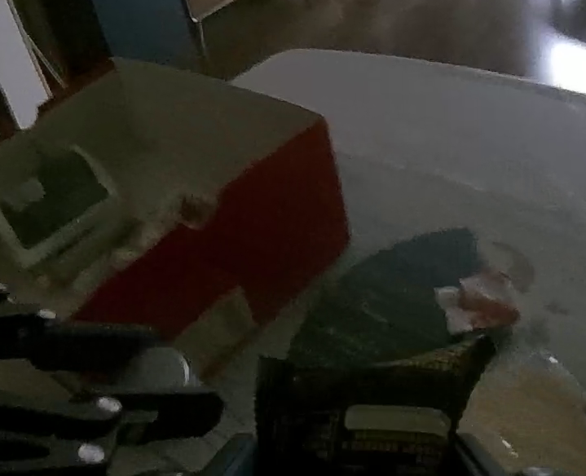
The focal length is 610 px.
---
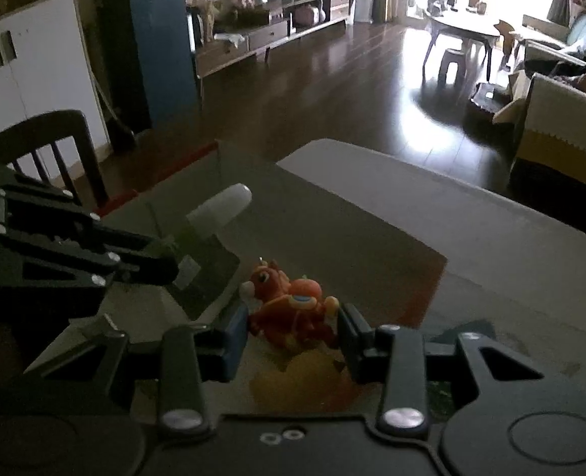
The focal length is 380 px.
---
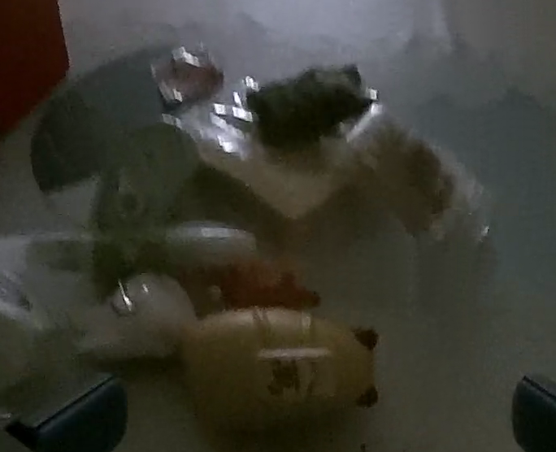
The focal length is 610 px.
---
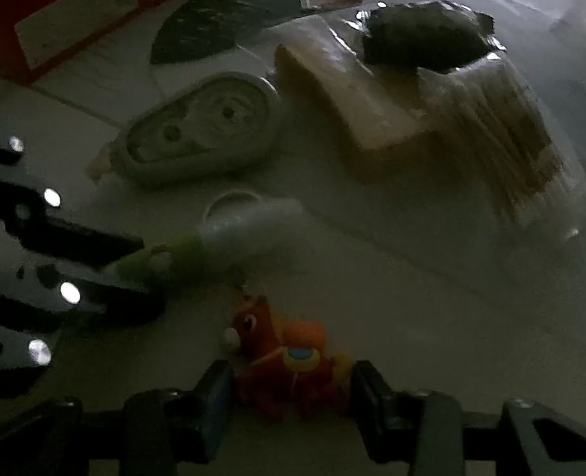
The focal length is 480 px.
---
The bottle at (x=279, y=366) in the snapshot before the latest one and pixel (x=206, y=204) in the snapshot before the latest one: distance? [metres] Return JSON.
{"estimate_m": 0.141}
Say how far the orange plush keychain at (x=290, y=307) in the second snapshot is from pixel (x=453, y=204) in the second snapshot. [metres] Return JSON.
{"estimate_m": 0.419}
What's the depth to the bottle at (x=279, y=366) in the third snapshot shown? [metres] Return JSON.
{"estimate_m": 0.213}
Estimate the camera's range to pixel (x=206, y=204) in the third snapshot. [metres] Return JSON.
{"estimate_m": 0.334}
